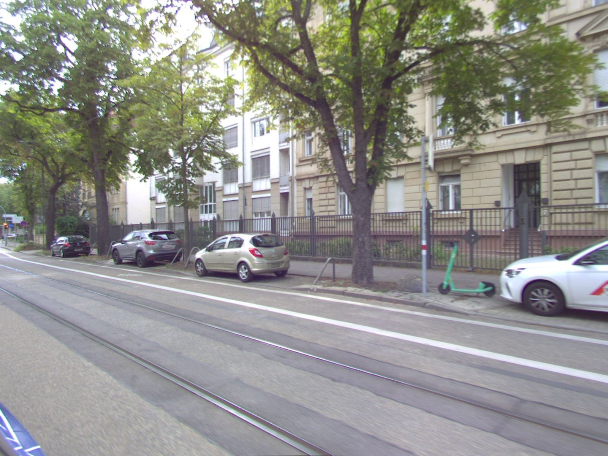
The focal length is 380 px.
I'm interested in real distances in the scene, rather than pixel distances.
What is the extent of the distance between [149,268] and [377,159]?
11.1 metres

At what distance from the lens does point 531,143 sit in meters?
15.7

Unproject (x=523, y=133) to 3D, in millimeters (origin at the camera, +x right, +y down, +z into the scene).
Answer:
(9332, -3923, 16183)

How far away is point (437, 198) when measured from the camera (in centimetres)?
1879

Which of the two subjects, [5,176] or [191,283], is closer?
[191,283]

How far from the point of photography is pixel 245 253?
1152 centimetres

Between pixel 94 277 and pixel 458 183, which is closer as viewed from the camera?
pixel 94 277

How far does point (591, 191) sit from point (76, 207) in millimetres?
50127

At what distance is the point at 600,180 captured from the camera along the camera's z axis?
48.4 ft

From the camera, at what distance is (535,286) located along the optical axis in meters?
6.78

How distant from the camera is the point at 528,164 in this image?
1768 cm

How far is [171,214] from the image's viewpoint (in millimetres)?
36753

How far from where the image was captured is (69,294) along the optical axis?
359 inches

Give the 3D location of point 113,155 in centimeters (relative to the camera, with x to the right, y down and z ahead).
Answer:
(-1106, -408, 2200)

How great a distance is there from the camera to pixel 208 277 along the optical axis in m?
13.1

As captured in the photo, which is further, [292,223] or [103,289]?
[292,223]

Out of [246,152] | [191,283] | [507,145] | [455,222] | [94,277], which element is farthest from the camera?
[246,152]

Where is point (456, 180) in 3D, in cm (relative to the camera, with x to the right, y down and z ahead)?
(738, -225, 1836)

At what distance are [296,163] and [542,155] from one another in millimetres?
14210

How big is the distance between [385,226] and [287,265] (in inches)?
391

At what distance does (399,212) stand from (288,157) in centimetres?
1510

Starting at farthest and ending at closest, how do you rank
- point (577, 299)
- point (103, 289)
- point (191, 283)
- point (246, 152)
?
point (246, 152)
point (191, 283)
point (103, 289)
point (577, 299)

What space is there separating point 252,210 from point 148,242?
12472 millimetres
